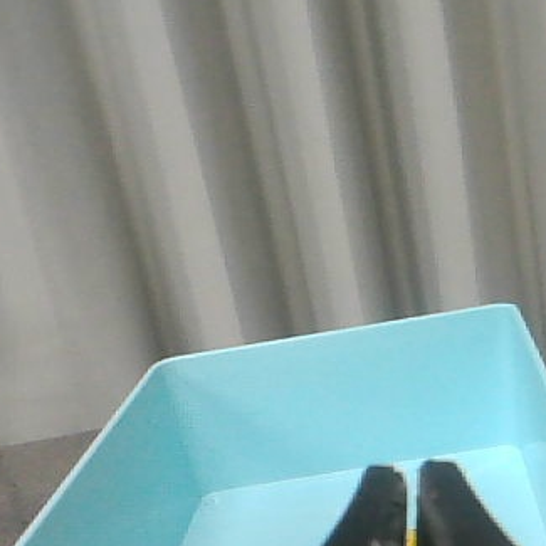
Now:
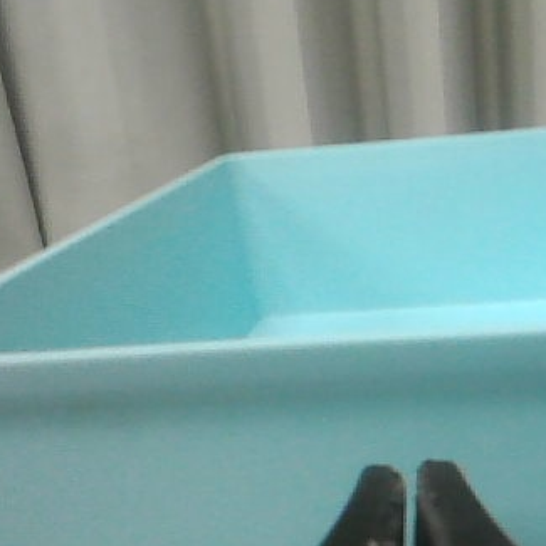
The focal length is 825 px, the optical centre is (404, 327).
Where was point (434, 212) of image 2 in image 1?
[350, 389]
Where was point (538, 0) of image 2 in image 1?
[425, 162]
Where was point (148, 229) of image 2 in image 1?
[94, 479]
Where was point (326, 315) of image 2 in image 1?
[262, 487]
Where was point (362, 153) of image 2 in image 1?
[280, 347]
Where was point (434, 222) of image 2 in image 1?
[351, 398]
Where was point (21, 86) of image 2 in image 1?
out of view
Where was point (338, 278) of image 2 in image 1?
[270, 453]
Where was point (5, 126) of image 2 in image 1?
out of view
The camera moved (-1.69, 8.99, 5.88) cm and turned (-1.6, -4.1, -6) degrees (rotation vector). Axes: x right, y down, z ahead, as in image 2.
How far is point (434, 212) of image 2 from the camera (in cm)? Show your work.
Same point in image 1: (350, 389)
Lens distortion: small
Without the rotation = (350, 389) rotated by (1.6, 4.1, 6) degrees = (404, 363)
Disparity in y = 363 − 212 = 151 px
Pixels from centre = 363 − 327 = 36 px
Depth = (focal length × move down − pixels from centre × move ahead) ÷ disparity = (825 × 8.99 − 36 × 5.88) ÷ 151 = (7416.75 − 211.68) ÷ 151 = 7205.07 ÷ 151 = 47.7 cm
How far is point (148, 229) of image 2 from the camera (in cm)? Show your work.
Same point in image 1: (94, 479)
Lens distortion: small
Without the rotation = (94, 479) rotated by (1.6, 4.1, 6) degrees = (148, 423)
Disparity in y = 423 − 229 = 194 px
Pixels from centre = 423 − 327 = 96 px
Depth = (focal length × move down − pixels from centre × move ahead) ÷ disparity = (825 × 8.99 − 96 × 5.88) ÷ 194 = (7416.75 − 564.48) ÷ 194 = 6852.27 ÷ 194 = 35.3 cm
